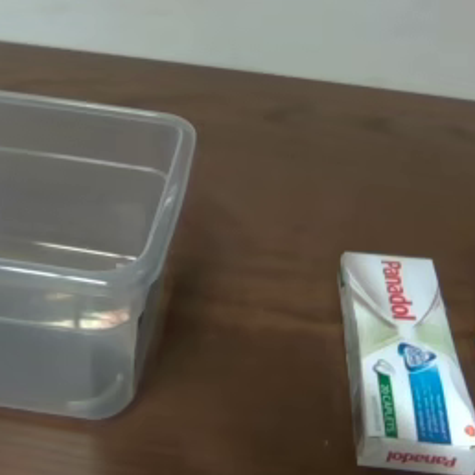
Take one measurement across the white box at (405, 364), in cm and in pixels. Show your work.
Physical span ≈ 5.1 cm
Edge pixels: (350, 370), (458, 359)
Span in pixels = sqrt((458 - 350)^2 + (370 - 359)^2) = 109 px
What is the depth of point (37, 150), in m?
0.33
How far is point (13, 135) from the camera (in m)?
0.33
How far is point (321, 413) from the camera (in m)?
0.29
